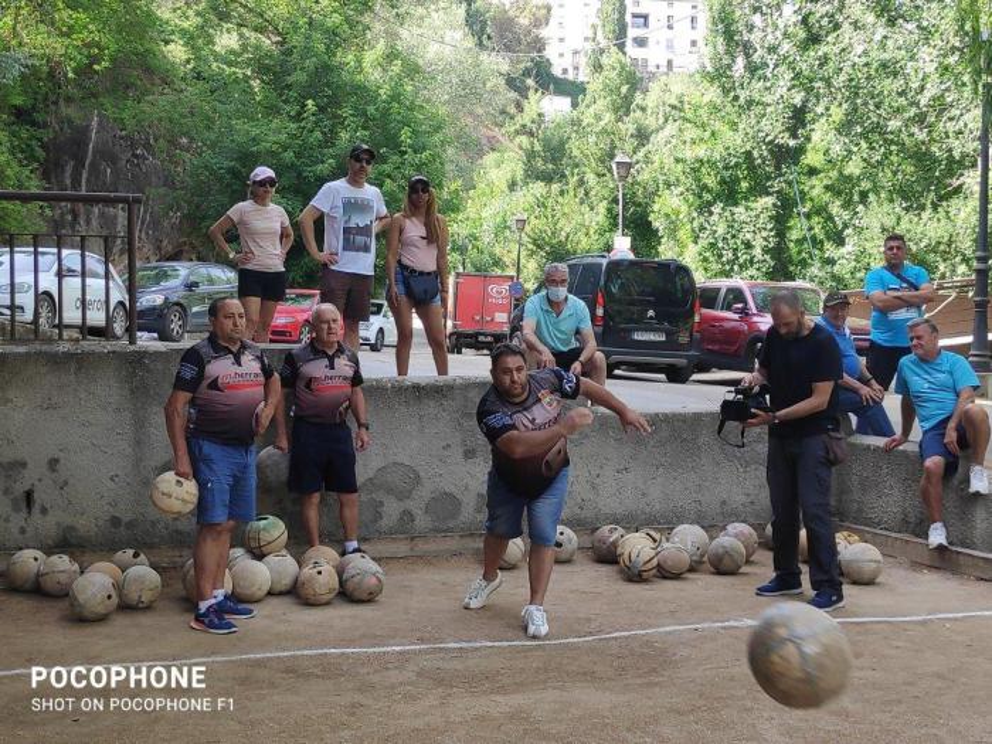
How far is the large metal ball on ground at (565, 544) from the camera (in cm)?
1063.3
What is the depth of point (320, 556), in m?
9.54
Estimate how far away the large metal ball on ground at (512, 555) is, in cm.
1032.0
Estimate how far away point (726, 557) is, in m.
10.27
